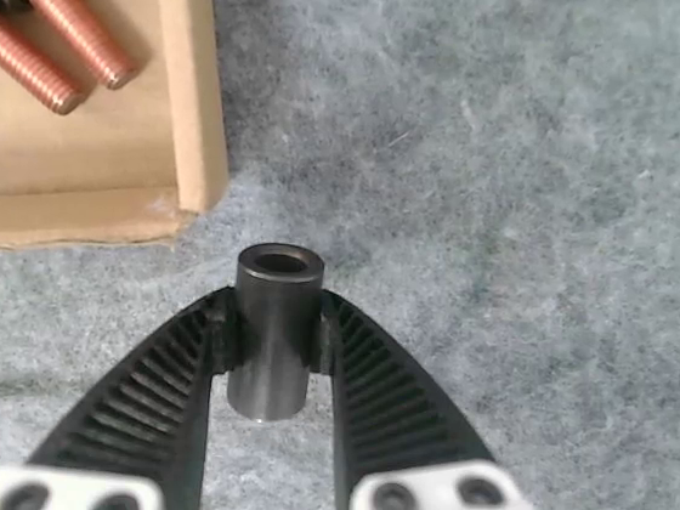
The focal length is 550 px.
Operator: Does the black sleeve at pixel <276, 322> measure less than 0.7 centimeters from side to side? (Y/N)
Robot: N
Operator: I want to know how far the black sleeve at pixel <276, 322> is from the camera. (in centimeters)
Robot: about 11.6 centimeters
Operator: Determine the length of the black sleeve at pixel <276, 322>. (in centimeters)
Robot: about 4.0 centimeters
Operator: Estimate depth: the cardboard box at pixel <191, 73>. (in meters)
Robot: about 0.109 meters
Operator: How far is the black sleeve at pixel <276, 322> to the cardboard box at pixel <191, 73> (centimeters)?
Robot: about 5.4 centimeters
